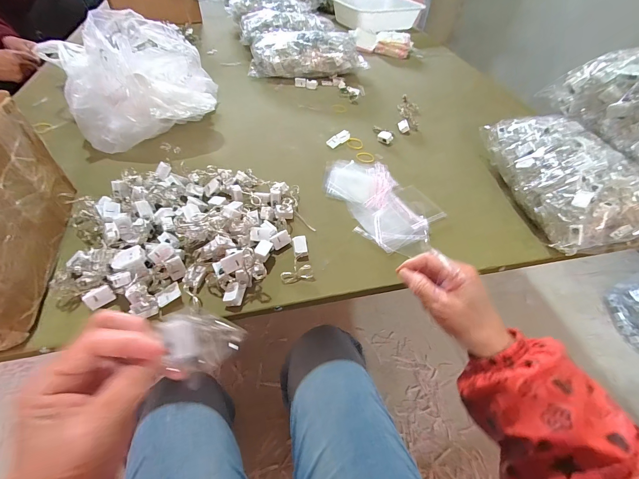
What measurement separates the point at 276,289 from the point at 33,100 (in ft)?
2.40

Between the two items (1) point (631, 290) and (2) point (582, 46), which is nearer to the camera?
(1) point (631, 290)

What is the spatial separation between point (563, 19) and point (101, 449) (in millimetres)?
2251

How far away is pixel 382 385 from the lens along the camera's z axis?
81.9 centimetres

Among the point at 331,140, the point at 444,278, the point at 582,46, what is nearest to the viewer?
the point at 444,278

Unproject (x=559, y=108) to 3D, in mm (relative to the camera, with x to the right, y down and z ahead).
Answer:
(430, -235, 521)

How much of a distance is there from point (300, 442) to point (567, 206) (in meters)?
0.49

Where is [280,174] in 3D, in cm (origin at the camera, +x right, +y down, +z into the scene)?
(-6.9, -11.7, 51.9)

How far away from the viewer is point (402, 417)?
0.77m

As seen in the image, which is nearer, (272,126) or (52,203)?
(52,203)

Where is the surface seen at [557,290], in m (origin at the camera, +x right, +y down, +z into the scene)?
(0.884, 0.189, 1.081)

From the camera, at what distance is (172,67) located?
1.848 feet

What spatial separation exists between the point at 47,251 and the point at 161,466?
29.6 cm

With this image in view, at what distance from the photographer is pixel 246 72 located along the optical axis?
0.79 m

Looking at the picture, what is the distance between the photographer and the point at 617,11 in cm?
122.9

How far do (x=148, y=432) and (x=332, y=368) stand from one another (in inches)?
9.40

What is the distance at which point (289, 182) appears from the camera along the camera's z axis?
1.659 feet

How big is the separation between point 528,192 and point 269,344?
2.472 ft

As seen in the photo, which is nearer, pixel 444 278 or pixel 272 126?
pixel 444 278

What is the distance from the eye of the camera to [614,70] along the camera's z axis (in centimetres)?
43.9

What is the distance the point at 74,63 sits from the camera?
0.47 meters

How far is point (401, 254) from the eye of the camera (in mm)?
412

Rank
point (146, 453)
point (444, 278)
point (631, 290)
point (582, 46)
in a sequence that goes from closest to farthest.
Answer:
point (444, 278) < point (146, 453) < point (631, 290) < point (582, 46)
